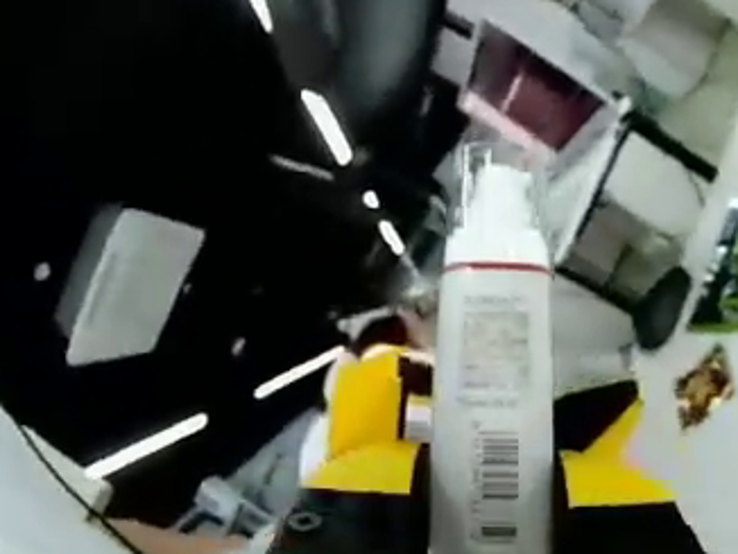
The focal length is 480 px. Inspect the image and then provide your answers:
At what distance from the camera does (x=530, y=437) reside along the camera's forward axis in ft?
0.305

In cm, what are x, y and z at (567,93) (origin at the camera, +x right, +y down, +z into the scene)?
(27.5, -26.4, 60.7)

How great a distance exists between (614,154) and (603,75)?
13.3 cm

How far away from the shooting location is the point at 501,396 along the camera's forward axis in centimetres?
9.7

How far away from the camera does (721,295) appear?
13.40 inches

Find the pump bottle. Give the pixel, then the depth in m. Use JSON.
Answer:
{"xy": [487, 344], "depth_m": 0.103}

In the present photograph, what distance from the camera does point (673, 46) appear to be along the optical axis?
2.558 m

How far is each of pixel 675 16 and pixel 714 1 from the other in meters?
0.701

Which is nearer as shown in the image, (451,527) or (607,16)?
(451,527)

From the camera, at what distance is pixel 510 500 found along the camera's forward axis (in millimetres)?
91

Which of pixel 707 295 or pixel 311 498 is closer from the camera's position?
pixel 311 498

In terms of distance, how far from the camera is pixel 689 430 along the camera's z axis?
29.7 cm

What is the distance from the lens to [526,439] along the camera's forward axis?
0.093 metres

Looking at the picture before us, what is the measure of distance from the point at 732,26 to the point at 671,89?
2.292ft

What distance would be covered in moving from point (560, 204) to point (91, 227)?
2364 mm

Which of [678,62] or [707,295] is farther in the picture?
[678,62]

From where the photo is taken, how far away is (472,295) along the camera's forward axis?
108 mm

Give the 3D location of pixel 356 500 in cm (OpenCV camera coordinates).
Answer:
(-0.4, 4.3, 8.6)
